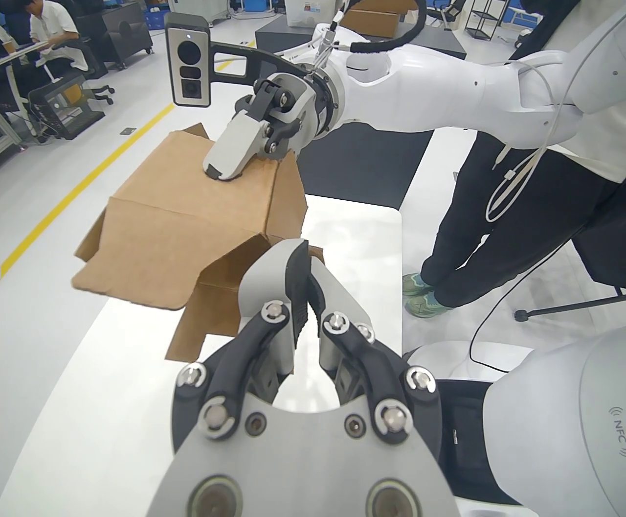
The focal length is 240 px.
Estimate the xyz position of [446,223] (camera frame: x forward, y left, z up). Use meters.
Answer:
(0.876, -0.537, 0.144)

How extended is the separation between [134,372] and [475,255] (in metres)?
1.035

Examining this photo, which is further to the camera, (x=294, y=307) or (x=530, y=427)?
(x=530, y=427)

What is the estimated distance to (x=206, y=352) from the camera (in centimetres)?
42.3

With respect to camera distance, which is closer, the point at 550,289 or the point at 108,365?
the point at 108,365

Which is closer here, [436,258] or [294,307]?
[294,307]

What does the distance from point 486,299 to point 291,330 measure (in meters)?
1.525

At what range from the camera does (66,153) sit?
6.288 feet

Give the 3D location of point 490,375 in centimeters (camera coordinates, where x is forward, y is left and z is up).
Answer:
(68.8, -57.2, -35.1)

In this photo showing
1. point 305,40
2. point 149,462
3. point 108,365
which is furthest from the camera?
point 305,40

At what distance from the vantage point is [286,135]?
0.601 ft

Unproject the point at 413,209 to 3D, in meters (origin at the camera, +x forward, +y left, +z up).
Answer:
(1.584, -0.741, 0.355)

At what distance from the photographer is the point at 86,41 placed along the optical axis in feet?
8.466

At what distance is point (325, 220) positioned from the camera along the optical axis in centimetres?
59.0

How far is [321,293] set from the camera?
103 millimetres

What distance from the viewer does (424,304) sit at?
3.802 feet

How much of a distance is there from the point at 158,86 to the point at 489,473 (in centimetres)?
408.6

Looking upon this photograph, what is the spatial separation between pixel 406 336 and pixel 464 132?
2172 millimetres

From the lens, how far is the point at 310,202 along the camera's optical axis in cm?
62.2

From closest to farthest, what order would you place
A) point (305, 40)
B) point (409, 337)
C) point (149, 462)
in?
point (149, 462)
point (305, 40)
point (409, 337)

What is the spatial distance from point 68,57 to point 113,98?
55.6 cm

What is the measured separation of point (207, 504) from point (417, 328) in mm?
1276

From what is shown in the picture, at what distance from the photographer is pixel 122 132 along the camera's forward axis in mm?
2076
